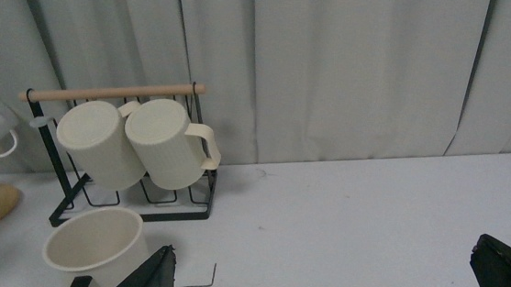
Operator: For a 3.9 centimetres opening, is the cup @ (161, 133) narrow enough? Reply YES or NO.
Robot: NO.
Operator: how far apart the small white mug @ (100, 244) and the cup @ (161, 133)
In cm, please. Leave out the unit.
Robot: 14.0
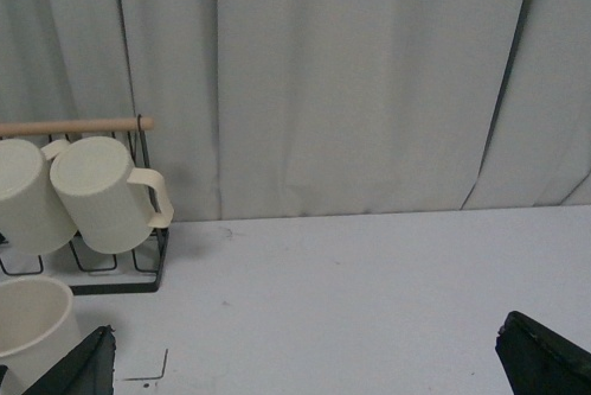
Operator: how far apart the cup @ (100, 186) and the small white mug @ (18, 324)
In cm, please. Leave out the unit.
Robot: 13.6
